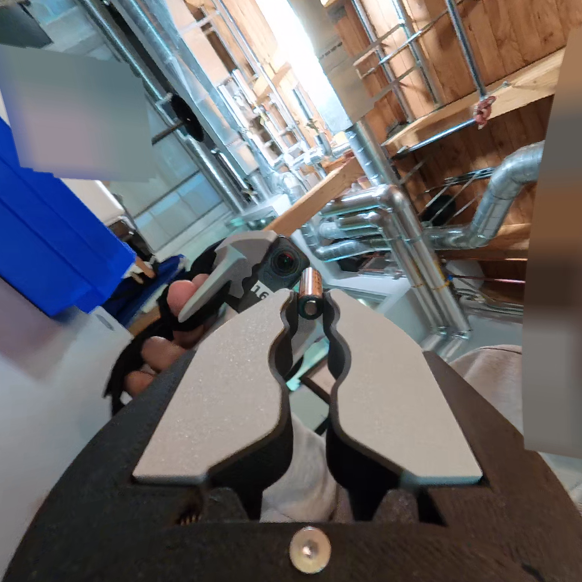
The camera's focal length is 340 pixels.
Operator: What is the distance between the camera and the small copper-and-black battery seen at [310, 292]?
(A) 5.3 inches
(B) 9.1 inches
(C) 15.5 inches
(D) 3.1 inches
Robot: (A) 5.3 inches
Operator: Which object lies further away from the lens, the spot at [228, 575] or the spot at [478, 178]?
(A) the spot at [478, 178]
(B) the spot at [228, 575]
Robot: (A) the spot at [478, 178]
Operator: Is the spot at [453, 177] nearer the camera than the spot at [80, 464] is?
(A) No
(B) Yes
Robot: (A) No
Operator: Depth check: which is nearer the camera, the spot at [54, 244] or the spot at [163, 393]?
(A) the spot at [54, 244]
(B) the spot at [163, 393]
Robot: (B) the spot at [163, 393]
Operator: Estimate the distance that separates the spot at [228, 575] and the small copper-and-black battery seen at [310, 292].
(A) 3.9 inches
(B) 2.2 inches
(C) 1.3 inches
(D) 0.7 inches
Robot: (A) 3.9 inches
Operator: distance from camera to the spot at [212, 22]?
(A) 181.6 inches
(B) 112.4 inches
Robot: (A) 181.6 inches
